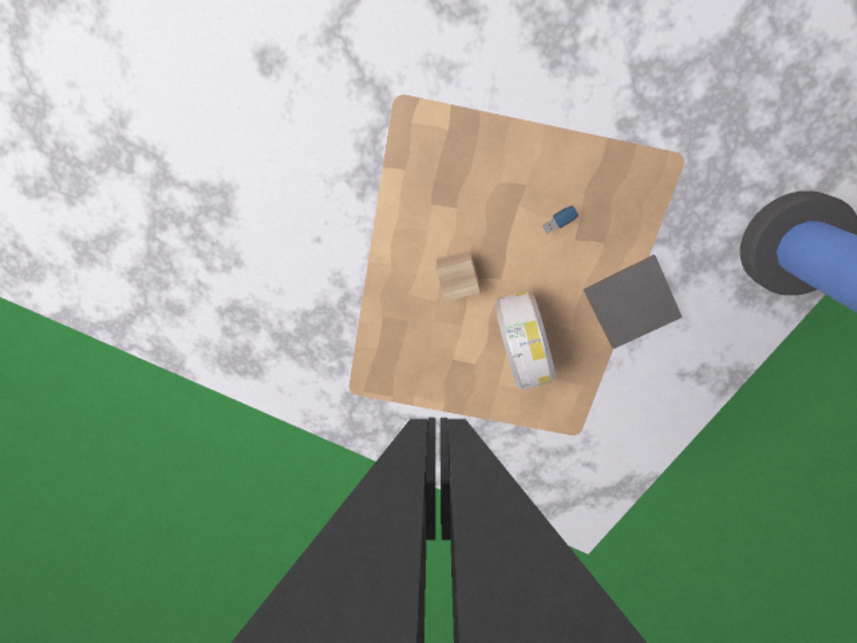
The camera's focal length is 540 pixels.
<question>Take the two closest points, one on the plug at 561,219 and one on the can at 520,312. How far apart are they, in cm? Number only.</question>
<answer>5.3</answer>
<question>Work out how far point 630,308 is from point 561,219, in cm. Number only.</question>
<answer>11.3</answer>
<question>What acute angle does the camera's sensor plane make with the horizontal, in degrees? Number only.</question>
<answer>25</answer>
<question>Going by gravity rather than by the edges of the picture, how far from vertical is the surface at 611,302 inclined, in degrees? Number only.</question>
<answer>90</answer>
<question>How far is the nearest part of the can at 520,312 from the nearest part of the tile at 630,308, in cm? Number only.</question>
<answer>4.7</answer>
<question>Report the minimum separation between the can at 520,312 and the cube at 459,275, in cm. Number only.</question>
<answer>1.6</answer>
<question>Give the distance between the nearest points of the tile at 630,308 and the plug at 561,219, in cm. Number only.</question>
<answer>6.6</answer>
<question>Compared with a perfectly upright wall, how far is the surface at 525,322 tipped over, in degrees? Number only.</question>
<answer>43</answer>
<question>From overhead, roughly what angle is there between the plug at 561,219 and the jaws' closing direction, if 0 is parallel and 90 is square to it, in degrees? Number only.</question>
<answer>33</answer>
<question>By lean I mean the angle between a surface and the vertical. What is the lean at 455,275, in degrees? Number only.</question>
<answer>90</answer>
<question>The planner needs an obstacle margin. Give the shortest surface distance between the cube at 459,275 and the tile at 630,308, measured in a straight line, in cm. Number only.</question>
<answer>9.8</answer>
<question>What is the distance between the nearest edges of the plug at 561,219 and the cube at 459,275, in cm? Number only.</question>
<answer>6.7</answer>
